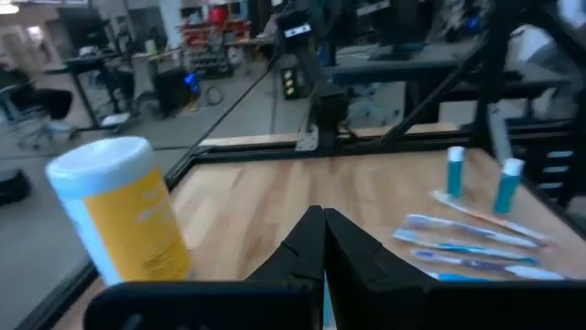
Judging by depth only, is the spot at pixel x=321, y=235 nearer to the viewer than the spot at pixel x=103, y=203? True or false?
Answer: true
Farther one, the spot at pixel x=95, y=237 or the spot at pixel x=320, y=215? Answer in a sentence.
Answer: The spot at pixel x=95, y=237 is the more distant one.
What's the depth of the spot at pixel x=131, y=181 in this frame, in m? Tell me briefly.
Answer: About 0.327 m.
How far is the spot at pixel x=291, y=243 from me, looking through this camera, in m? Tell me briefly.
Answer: 0.076 m, roughly.
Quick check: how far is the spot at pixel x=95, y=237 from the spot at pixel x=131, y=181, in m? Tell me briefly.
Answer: About 0.081 m.
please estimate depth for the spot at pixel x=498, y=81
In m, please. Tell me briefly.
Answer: 0.612 m from the camera.
